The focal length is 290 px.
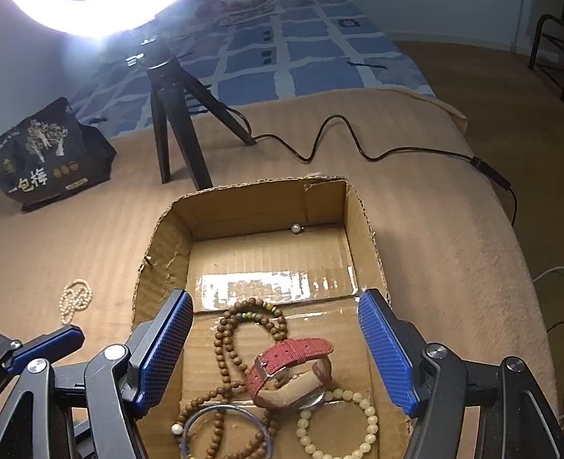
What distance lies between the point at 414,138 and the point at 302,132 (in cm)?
14.8

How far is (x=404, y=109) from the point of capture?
1.222 feet

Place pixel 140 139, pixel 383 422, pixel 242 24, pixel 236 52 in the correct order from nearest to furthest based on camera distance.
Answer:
pixel 383 422, pixel 140 139, pixel 236 52, pixel 242 24

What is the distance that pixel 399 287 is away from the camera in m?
0.236

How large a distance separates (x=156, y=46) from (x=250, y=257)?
0.705ft

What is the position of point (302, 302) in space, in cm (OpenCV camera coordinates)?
(1.7, 6.1, 23.9)

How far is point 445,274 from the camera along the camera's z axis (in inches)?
9.24

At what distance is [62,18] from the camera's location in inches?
6.03

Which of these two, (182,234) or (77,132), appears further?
(77,132)

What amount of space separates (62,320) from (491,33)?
6.850 feet

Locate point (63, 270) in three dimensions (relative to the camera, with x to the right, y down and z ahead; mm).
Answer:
(-291, 59, 309)

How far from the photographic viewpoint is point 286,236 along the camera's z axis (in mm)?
278

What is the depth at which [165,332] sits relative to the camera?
87mm

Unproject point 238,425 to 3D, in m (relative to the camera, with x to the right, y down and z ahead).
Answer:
(-0.033, 0.151, 0.187)

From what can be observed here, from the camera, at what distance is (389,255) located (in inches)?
10.04

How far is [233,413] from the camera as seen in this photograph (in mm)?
192

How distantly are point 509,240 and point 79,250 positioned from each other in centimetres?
51.9

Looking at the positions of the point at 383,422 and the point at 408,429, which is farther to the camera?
the point at 383,422

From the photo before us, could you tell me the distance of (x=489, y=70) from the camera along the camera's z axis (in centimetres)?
100.7

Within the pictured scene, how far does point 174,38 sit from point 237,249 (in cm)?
90.7

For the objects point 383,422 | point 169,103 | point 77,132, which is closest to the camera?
point 383,422

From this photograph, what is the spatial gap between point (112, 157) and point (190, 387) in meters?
0.380

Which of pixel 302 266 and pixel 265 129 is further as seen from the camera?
pixel 265 129
